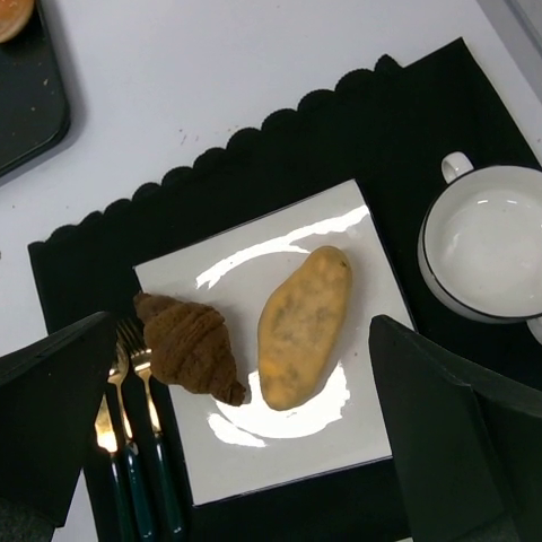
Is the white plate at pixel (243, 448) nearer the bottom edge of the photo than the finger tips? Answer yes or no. Yes.
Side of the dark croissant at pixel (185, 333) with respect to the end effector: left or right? Pretty sure it's left.
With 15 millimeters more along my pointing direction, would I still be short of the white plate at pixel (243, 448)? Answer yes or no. yes
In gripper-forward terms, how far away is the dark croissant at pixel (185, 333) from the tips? Around 103 millimeters forward.
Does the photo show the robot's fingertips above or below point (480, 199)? In the photo, the robot's fingertips are below point (480, 199).
